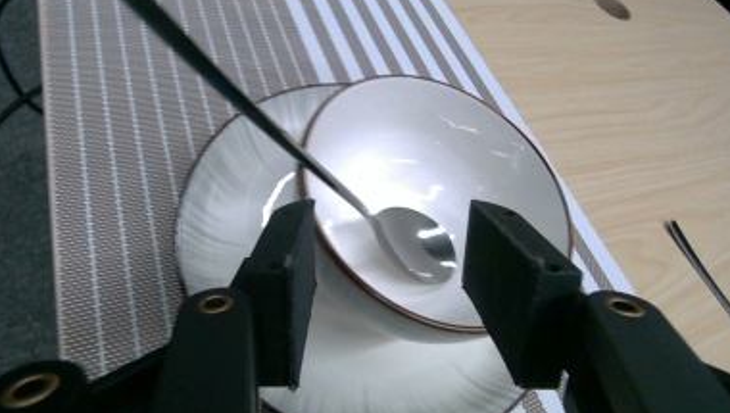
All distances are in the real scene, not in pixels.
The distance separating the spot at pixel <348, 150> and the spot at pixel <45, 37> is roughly 19.7 cm.
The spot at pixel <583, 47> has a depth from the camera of 41.3 cm.
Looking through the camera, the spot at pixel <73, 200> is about 19.2 cm away.
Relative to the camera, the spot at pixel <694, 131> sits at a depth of 39.4 cm.
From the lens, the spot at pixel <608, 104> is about 37.2 cm away.
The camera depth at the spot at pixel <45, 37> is 23.3 cm.
